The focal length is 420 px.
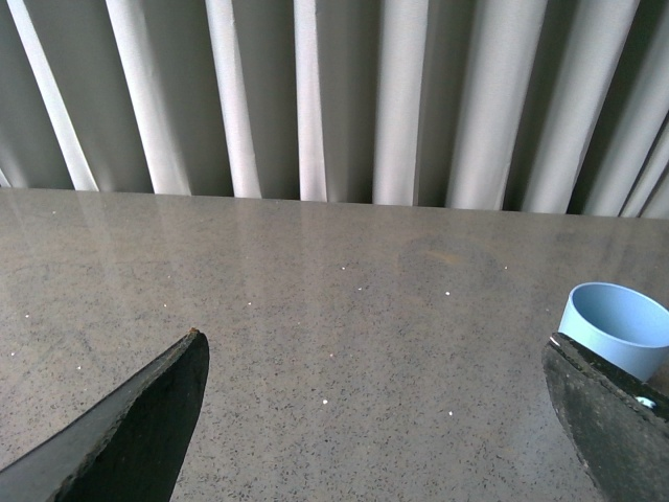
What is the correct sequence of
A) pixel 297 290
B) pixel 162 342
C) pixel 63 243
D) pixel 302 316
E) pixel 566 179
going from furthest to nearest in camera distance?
pixel 566 179, pixel 63 243, pixel 297 290, pixel 302 316, pixel 162 342

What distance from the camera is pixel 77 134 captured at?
0.699 meters

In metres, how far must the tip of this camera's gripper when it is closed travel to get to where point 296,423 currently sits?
0.285

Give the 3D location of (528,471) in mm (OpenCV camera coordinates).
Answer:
(151, 167, 322)

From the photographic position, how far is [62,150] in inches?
28.79

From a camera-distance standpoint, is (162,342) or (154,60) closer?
(162,342)

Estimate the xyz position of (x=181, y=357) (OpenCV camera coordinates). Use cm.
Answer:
(-3.2, 2.1, 8.6)

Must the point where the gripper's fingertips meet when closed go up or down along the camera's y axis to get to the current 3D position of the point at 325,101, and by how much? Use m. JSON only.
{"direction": "up", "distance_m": 0.250}

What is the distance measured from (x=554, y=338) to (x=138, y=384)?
0.091 metres

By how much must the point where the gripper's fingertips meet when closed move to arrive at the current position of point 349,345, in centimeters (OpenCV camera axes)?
(0.7, 7.2, 33.8)

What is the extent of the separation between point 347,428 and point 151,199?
594mm

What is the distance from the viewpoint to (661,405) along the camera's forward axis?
73mm

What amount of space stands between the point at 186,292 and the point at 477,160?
0.484 metres

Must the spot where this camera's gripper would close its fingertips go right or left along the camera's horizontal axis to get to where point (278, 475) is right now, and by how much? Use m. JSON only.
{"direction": "left", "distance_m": 0.051}

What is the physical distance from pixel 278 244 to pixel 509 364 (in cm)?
35.7

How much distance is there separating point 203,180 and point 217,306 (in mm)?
344

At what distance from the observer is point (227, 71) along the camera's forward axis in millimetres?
612

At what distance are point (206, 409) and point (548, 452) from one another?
0.290 m

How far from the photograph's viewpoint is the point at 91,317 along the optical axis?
1.555 feet

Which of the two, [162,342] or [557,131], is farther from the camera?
[557,131]

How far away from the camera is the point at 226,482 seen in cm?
31.0

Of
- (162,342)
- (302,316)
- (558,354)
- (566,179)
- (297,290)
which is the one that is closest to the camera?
(558,354)

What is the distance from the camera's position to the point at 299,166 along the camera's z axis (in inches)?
28.03

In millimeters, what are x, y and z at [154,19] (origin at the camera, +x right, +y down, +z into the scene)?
(-255, -336, 585)

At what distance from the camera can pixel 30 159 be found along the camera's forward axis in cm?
76.3

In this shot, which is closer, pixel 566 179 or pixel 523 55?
pixel 523 55

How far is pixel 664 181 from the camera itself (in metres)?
0.678
